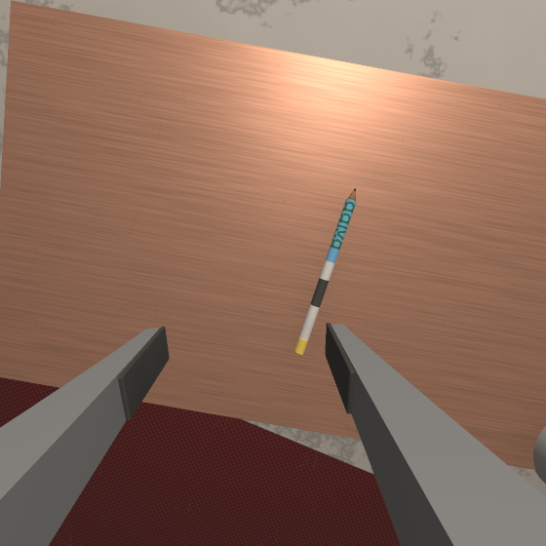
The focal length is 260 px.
Right now, the pen is 5.0 inches from the gripper tips.
For the jaws to point directly at the point at column 167, row 216, the camera frame direction is up.
From the hand camera's perspective, the point at column 283, row 45 is offset from the gripper centerline by 7.0 inches up.
On the wrist cam picture, the point at column 451, row 168 is away from where the fingers aim, vertically, by 3.3 inches up.
Relative to the gripper, the point at column 167, row 216 is on the left.
The point at column 451, row 168 is positioned to the gripper's right.
The left/right displacement of the point at column 283, row 45 relative to the tool tip is 0.9 inches to the right.
The approach-axis offset between the TCP and the point at column 283, row 45 is 6.0 inches.
